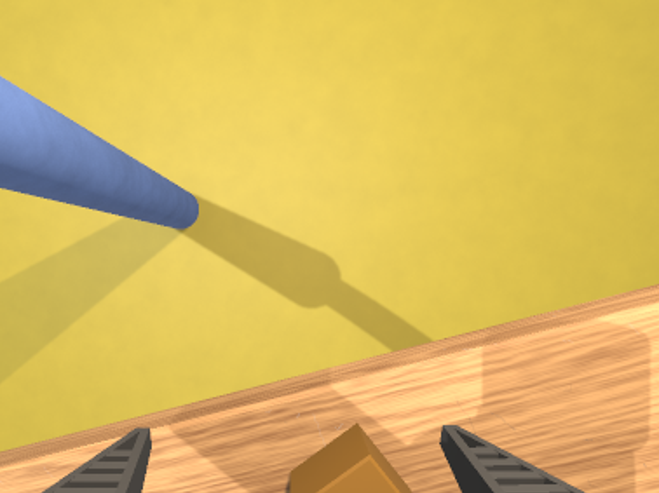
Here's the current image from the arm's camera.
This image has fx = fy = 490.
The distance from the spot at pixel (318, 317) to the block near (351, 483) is 98.2 cm.
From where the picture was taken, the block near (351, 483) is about 15.2 cm away.
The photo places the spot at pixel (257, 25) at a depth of 113.2 cm.
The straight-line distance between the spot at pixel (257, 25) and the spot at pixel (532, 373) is 110.7 cm.
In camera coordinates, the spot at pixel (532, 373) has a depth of 18.9 cm.
